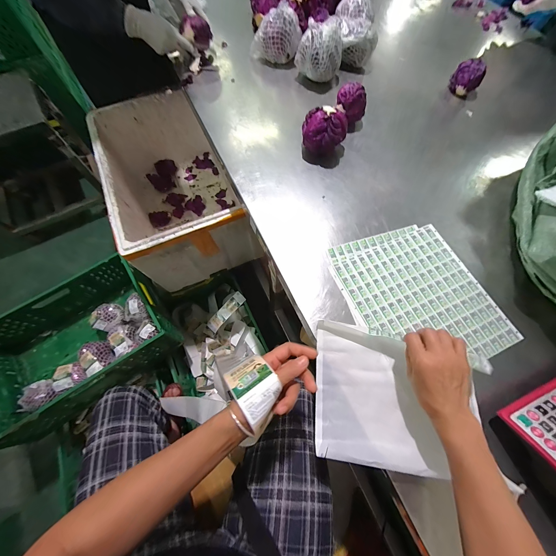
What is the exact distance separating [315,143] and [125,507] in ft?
2.30

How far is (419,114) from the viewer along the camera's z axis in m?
0.71

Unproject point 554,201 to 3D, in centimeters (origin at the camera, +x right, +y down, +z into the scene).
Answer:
(57.0, -15.8, 49.3)

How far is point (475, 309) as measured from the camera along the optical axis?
480 millimetres

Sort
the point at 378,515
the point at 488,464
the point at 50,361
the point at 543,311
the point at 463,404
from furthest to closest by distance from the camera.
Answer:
the point at 50,361, the point at 378,515, the point at 543,311, the point at 463,404, the point at 488,464

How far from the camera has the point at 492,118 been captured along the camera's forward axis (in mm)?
698

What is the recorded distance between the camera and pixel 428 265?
1.699 ft

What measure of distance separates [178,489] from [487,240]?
751mm

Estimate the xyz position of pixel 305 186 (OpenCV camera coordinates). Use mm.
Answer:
(70, -229, 601)

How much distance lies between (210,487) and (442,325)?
574 mm

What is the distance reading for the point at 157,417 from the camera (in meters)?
0.58

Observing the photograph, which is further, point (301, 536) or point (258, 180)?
point (258, 180)

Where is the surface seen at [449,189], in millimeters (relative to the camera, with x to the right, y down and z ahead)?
(432, -223, 602)

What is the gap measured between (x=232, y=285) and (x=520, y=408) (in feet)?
3.20

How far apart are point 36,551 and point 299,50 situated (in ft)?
3.50

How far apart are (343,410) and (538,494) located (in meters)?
0.32

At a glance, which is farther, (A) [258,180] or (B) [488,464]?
(A) [258,180]

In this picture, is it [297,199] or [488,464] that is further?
[297,199]

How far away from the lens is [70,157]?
3.609 feet

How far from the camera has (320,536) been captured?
0.39 meters

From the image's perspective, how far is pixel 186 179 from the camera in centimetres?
116.7

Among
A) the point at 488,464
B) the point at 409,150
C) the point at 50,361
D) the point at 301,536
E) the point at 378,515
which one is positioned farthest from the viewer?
the point at 50,361

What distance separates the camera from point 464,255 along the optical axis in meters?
0.54
